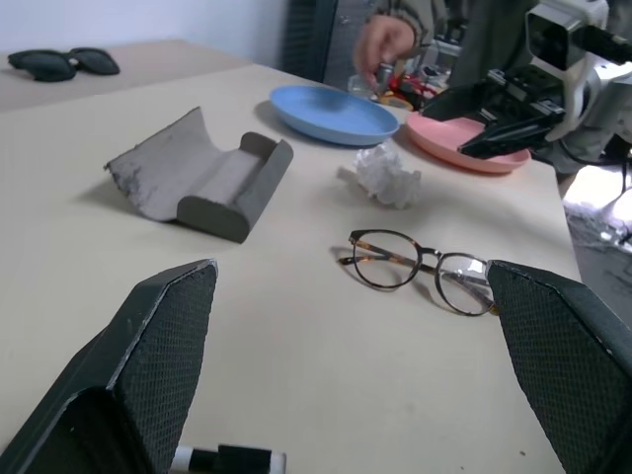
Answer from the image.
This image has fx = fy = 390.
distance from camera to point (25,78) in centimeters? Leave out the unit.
49.9
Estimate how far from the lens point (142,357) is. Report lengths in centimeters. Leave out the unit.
6.3
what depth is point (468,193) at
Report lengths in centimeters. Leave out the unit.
47.5
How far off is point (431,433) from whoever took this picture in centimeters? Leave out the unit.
20.1
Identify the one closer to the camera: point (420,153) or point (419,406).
point (419,406)
